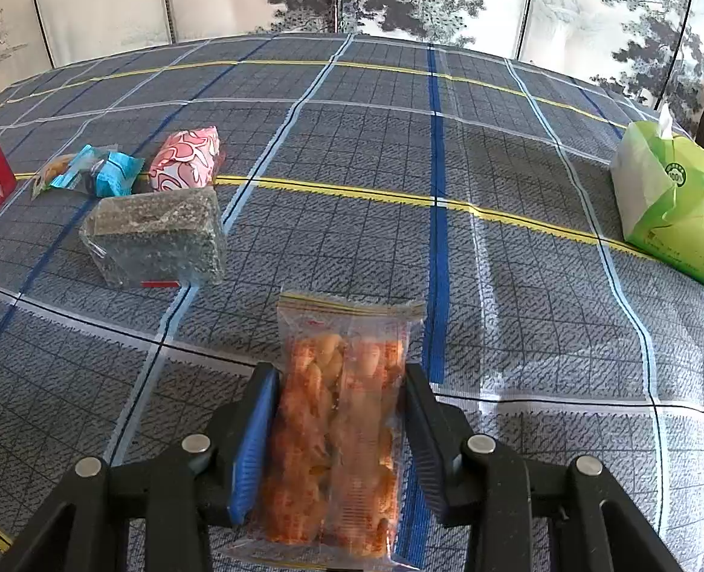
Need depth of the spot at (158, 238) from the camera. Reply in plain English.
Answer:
The spot at (158, 238) is at a depth of 128 millimetres.
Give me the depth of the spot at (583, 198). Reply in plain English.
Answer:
Looking through the camera, the spot at (583, 198) is about 206 millimetres away.
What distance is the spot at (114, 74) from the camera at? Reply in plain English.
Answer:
In camera coordinates, the spot at (114, 74) has a depth of 356 millimetres.
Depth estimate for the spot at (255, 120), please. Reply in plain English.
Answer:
The spot at (255, 120) is at a depth of 246 millimetres.
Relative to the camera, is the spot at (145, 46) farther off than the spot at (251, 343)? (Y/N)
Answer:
Y
